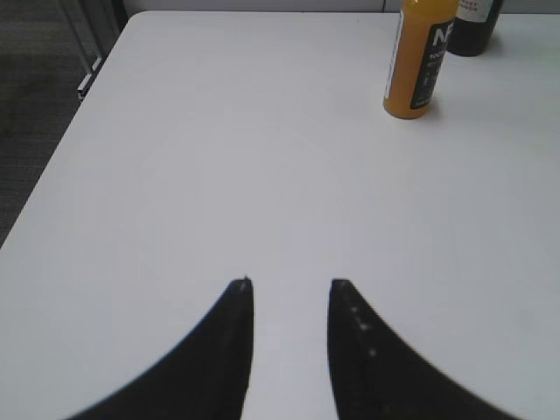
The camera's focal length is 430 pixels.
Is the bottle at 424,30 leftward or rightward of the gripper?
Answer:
right
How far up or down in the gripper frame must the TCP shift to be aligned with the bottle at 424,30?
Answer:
up 0.077 metres
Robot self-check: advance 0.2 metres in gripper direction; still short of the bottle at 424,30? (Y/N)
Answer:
Y
